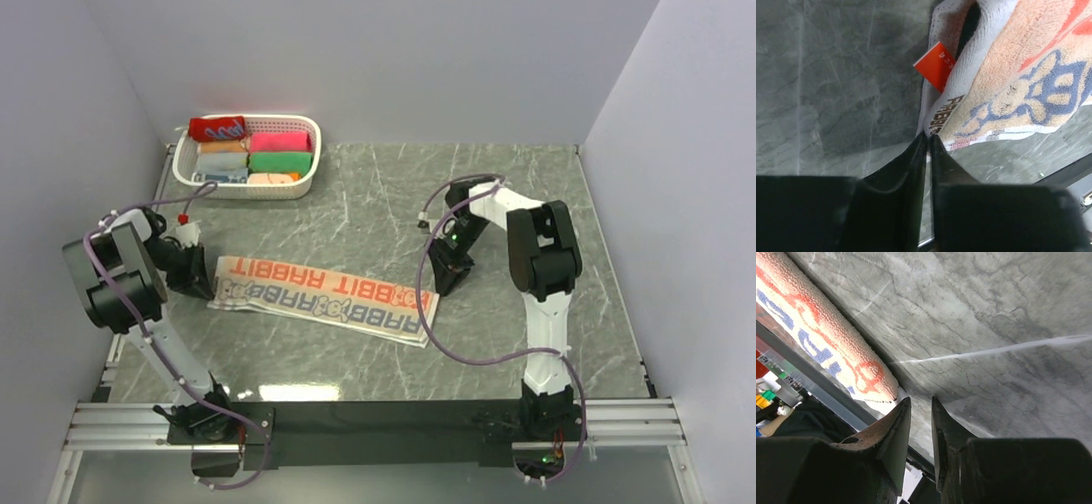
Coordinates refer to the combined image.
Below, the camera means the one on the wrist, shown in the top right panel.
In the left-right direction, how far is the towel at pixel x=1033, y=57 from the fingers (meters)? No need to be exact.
right: 0.06 m
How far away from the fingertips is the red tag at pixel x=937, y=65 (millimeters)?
55 mm
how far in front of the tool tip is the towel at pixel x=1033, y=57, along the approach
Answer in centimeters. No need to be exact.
2 cm
